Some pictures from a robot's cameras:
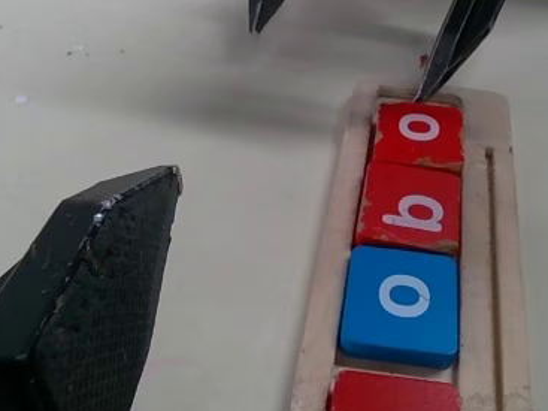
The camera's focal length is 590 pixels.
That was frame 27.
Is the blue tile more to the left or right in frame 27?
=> right
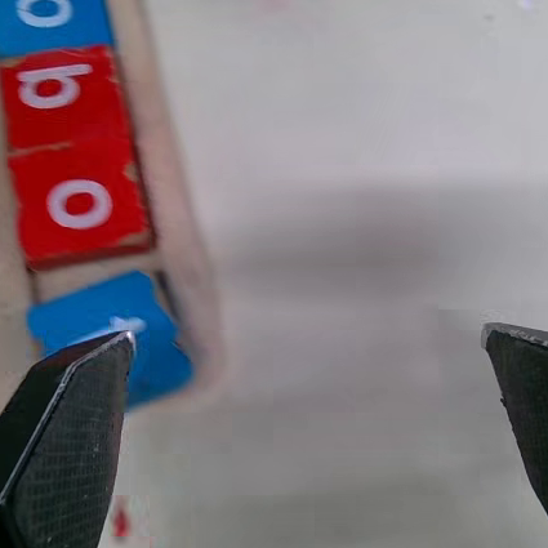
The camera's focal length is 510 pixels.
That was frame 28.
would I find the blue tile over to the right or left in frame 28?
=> left
